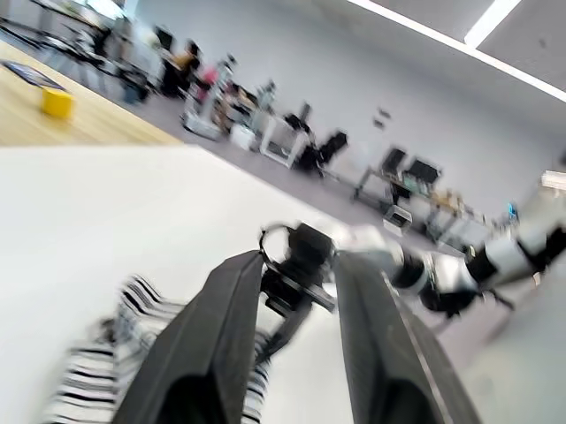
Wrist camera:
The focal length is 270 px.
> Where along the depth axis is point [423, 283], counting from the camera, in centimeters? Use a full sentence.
Along the camera's viewing axis, point [423, 283] is 38.5 cm out.
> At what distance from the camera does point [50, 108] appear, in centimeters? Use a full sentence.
The z-distance from the camera to point [50, 108] is 59.6 cm.
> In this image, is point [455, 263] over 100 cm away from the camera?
no
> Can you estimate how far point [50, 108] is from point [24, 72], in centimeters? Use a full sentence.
The direct distance between point [24, 72] and point [50, 108] works out to 32.6 cm.
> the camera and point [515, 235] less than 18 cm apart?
no
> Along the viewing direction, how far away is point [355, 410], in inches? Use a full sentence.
Measured from the camera, point [355, 410] is 2.6 in away.
